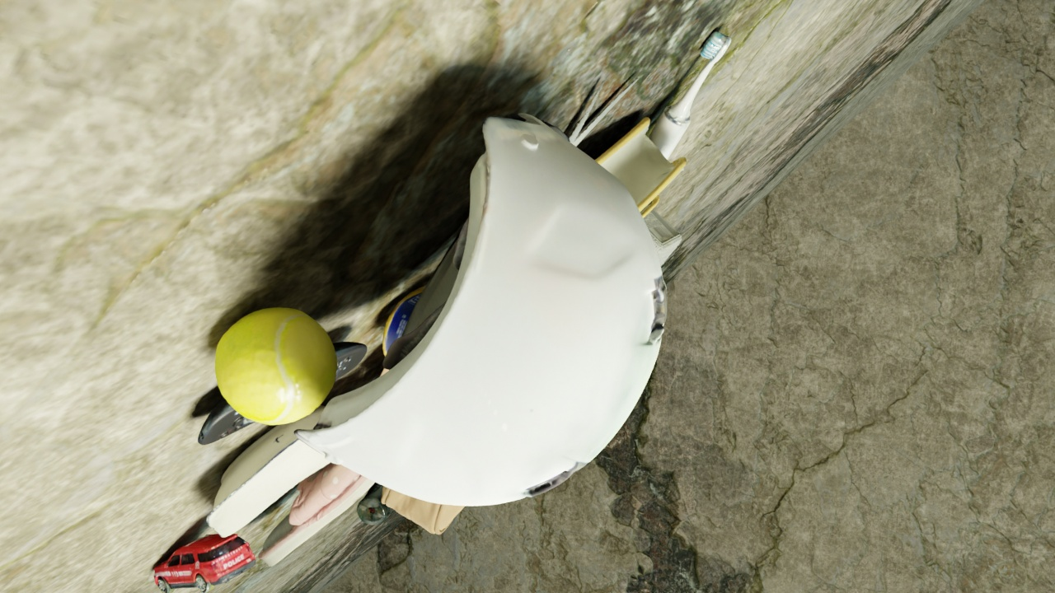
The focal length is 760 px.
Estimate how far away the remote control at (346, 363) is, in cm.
52.7
